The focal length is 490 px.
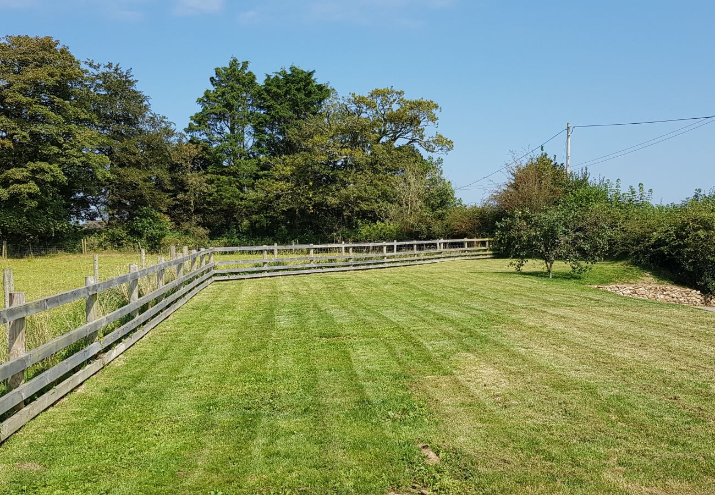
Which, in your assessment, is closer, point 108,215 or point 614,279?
point 614,279

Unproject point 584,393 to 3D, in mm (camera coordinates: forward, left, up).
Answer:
(4898, -2275, -1460)

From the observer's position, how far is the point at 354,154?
36406 millimetres

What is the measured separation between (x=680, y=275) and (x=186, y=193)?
3610 centimetres

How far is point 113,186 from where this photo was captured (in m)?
36.6

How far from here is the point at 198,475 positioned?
3.36 m

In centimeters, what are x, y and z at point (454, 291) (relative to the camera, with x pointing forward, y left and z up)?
(1278, -252, -116)

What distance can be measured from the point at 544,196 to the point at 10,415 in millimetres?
27188

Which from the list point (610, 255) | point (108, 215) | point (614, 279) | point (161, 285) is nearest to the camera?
point (161, 285)

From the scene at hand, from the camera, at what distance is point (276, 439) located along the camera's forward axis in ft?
12.8

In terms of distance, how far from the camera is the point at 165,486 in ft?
10.6

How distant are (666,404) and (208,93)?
147 feet

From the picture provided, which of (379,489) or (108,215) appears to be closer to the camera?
(379,489)

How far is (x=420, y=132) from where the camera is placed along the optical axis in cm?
3888

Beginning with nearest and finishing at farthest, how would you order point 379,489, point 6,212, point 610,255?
point 379,489 < point 610,255 < point 6,212

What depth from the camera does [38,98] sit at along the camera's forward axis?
1142 inches

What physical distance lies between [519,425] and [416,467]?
119 cm

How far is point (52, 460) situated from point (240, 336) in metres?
4.08

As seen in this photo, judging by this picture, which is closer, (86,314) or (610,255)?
(86,314)

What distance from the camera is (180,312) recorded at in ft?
33.0

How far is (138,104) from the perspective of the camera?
3747 centimetres

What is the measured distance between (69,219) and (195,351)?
33.6 m

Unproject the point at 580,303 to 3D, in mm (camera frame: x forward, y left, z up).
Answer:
(10883, -4956, -1240)
